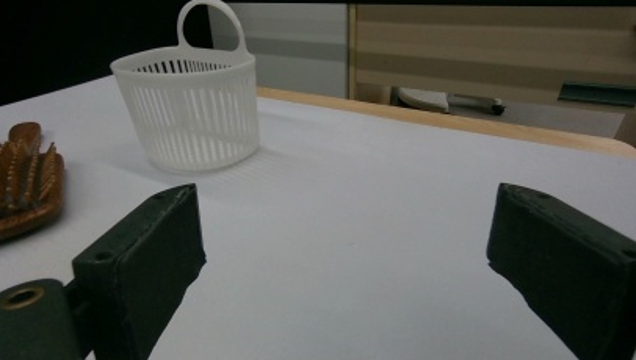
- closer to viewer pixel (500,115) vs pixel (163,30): Pixel (163,30).
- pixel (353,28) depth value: 1.4 m.
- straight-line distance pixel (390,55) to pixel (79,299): 1.5 m.
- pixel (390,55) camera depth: 1.4 m.
